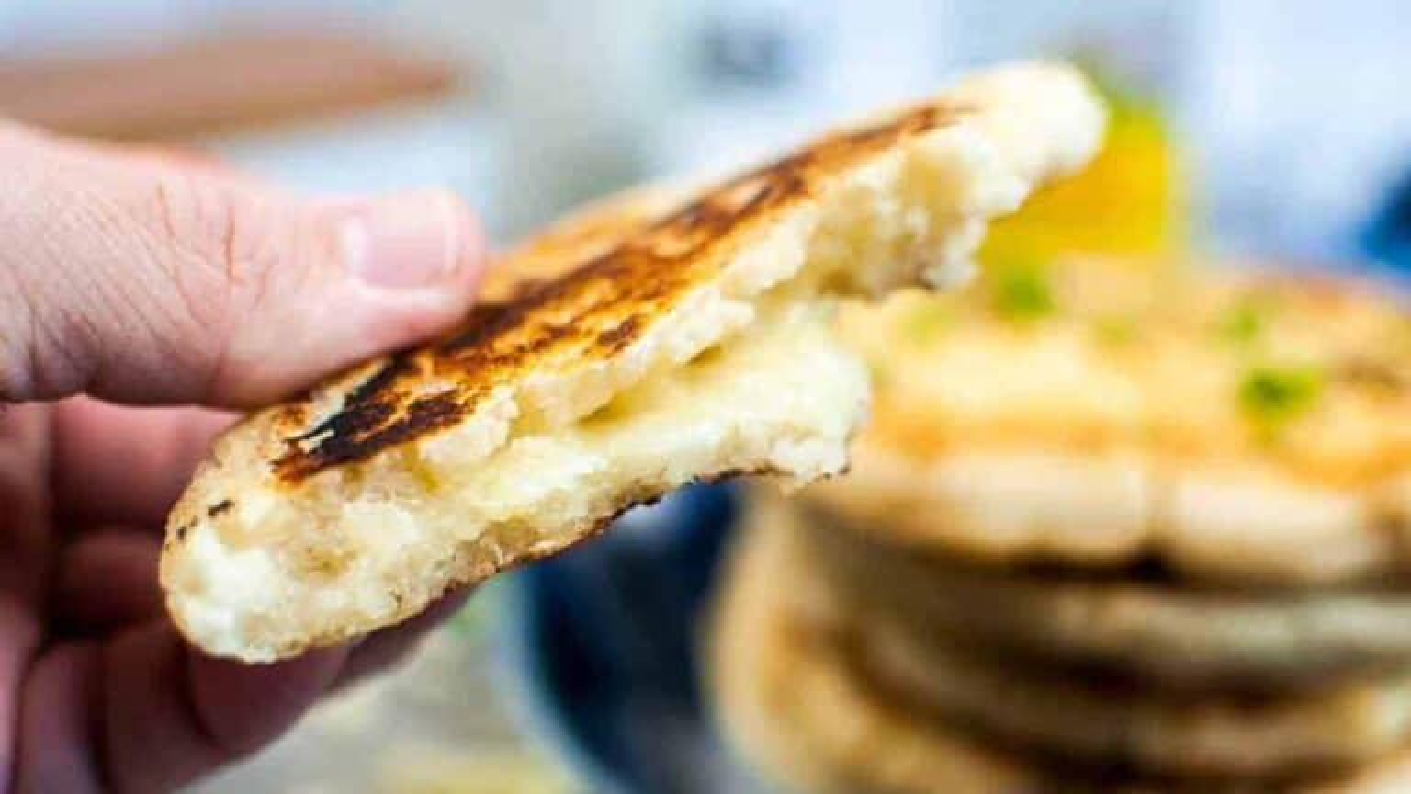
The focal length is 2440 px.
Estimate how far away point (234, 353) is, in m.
0.247
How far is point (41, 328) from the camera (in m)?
0.239
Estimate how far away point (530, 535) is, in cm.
22.1
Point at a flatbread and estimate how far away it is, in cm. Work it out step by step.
Position in the image: (603, 374)
Edge pixels: (169, 609), (1095, 102)
Span in pixels = sqrt((1095 - 169)^2 + (609 - 102)^2) = 1056 px
Physical span: about 9.8 cm
Distance = focal length * physical span / span in pixels = 2440 * 9.8 / 1056 = 22.6 cm
